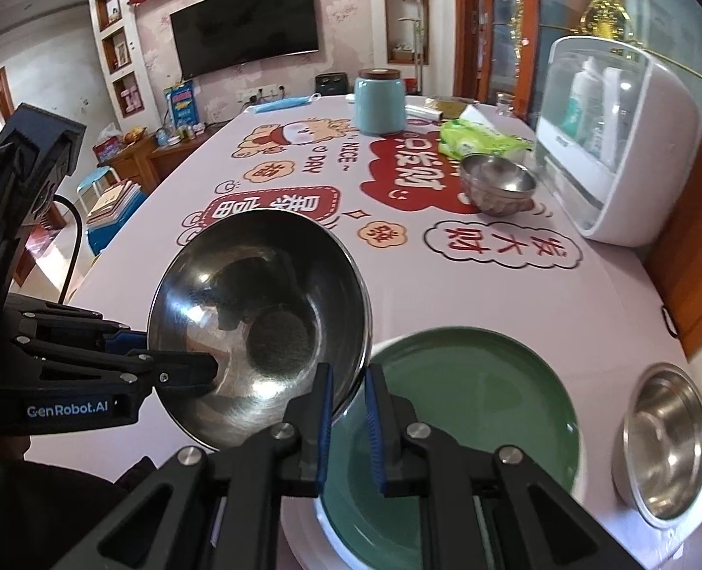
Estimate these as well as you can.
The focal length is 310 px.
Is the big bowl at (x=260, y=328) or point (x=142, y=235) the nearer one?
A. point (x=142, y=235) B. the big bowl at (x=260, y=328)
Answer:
B
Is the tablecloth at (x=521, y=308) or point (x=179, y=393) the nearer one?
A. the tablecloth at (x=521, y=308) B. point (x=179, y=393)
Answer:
B
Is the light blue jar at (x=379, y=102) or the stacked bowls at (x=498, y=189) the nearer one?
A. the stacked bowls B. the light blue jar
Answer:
A
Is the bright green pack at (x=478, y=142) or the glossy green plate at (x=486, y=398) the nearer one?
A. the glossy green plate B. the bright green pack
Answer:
A
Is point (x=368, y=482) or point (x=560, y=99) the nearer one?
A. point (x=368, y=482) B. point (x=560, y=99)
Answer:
A
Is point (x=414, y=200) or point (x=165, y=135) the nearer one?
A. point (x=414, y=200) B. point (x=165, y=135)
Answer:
A
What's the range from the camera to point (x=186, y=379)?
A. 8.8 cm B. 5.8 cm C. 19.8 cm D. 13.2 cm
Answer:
D
